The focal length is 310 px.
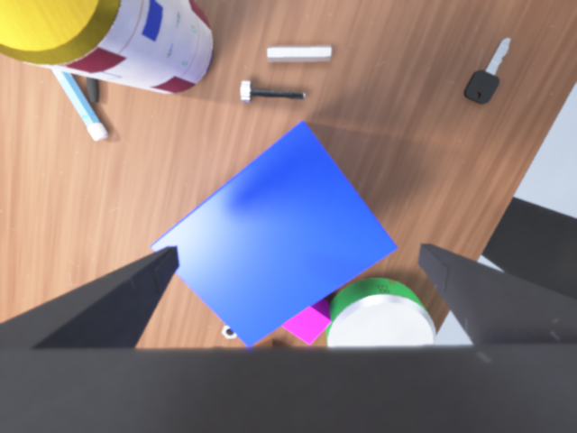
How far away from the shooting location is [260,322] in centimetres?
19.2

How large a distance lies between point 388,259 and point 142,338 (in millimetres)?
236

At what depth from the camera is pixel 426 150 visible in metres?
0.231

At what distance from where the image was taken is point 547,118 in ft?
0.728

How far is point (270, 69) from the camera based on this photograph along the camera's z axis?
0.713 ft

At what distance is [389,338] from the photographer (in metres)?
0.239

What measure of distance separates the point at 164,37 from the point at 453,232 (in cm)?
23.9

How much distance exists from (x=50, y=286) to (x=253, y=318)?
0.208 meters

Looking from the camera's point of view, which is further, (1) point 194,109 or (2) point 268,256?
(1) point 194,109

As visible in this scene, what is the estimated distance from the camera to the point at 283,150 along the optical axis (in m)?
0.161

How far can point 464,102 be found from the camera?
220mm

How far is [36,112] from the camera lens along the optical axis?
0.231m

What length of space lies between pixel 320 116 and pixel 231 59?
7.4cm

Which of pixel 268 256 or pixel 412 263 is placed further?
pixel 412 263

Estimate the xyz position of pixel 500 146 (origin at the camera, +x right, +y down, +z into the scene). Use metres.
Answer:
(0.158, -0.052, 0.228)

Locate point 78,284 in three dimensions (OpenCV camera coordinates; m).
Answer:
(-0.186, 0.060, 0.273)

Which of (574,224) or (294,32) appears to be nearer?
(294,32)
